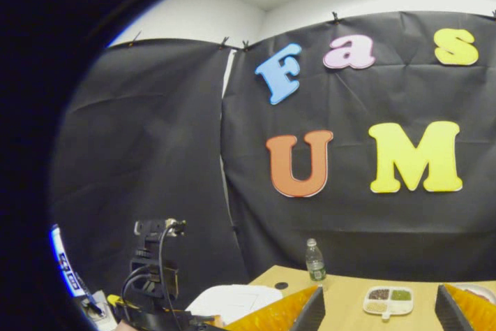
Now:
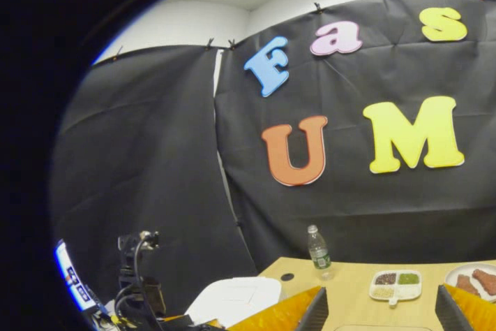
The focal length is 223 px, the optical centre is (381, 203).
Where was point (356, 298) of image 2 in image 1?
[350, 311]
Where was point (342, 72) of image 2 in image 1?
[352, 88]
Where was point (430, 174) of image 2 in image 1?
[428, 197]
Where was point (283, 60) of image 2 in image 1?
[295, 69]
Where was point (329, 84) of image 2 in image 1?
[338, 99]
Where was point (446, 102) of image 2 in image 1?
[450, 127]
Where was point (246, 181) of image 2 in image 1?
[246, 187]
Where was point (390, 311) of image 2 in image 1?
[383, 325]
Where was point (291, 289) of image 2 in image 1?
[287, 292]
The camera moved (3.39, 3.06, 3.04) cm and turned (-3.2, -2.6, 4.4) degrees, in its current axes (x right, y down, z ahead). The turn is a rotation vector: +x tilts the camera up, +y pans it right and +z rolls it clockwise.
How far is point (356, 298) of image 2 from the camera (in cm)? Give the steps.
Match in image 1: (350, 311)
Lens distortion: too large to triangulate
Depth by eye ~ 61.9 cm
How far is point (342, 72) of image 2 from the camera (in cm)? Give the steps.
Match in image 1: (352, 88)
Lens distortion: too large to triangulate
Depth by eye ~ 75.4 cm
